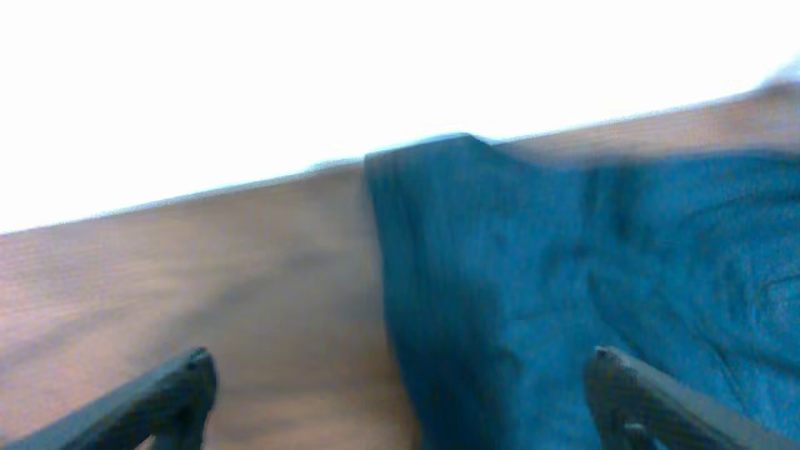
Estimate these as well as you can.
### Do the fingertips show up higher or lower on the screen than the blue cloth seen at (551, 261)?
In the picture, the fingertips appear lower than the blue cloth seen at (551, 261).

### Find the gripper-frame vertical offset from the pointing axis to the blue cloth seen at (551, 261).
You'd move 2.6 in down.

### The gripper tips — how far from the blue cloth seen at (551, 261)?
The gap is 7.7 in.

